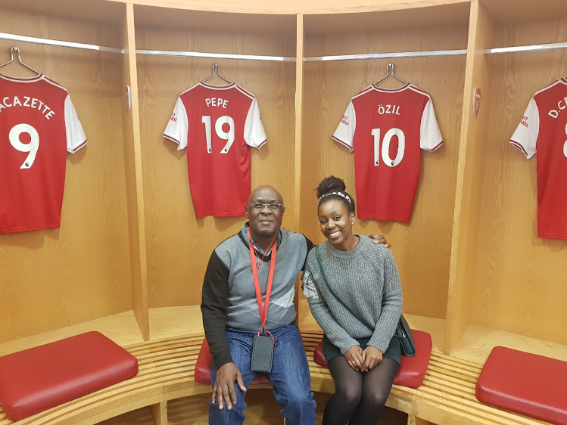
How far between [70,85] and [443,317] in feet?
9.03

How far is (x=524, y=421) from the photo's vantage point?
1743 millimetres

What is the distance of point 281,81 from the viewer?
114 inches

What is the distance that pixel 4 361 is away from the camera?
199cm

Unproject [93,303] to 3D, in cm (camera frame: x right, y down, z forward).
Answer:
(-124, 60, 279)

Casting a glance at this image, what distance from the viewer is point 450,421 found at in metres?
1.84

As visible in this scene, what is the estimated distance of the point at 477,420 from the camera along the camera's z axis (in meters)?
1.77

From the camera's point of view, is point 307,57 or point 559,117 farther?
point 307,57

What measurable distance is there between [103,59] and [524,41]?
8.08ft

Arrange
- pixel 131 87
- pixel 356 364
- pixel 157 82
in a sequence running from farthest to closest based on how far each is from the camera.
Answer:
pixel 157 82 > pixel 131 87 > pixel 356 364

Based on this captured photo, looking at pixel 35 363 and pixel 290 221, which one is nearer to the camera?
pixel 35 363

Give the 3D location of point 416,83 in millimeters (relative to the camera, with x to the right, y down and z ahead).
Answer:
(829, -803, 2663)

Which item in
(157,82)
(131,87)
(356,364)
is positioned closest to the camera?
(356,364)

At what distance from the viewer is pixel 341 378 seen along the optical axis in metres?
1.78

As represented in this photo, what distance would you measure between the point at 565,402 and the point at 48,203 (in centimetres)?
273

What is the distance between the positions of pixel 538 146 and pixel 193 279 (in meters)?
2.32

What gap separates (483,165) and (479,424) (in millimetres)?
1462

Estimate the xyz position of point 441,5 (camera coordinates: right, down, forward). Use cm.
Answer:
(80, -104, 216)

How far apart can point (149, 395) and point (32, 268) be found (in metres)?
1.16

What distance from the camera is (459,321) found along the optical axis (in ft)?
7.93

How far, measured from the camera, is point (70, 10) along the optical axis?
2.32 metres

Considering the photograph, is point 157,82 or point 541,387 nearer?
point 541,387

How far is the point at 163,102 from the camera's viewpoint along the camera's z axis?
9.11 feet
